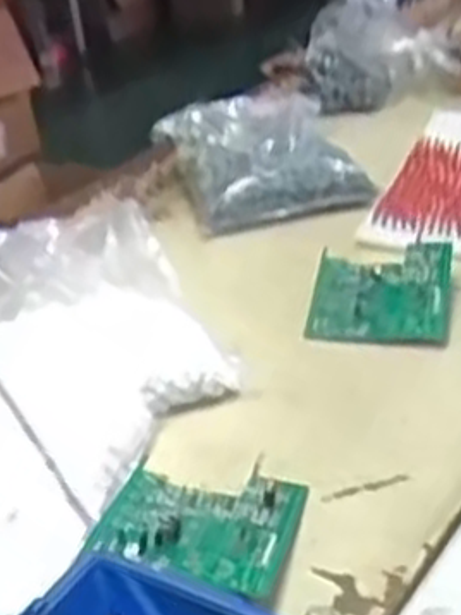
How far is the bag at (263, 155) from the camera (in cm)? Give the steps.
Edges: (151, 131), (377, 191)
Actual size ≈ 21.0 cm
Size in pixels = √((377 - 151)² + (191 - 131)²) = 234 px
Focal length ≈ 1160 px
Depth = focal length × actual size / size in pixels = 1160 × 21.0 / 234 = 104.1 cm
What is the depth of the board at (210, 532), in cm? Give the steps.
Edges: (119, 490), (293, 542)
Actual size ≈ 9.6 cm
Size in pixels = √((293 - 119)² + (542 - 490)²) = 182 px
Depth = focal length × actual size / size in pixels = 1160 × 9.6 / 182 = 61.2 cm
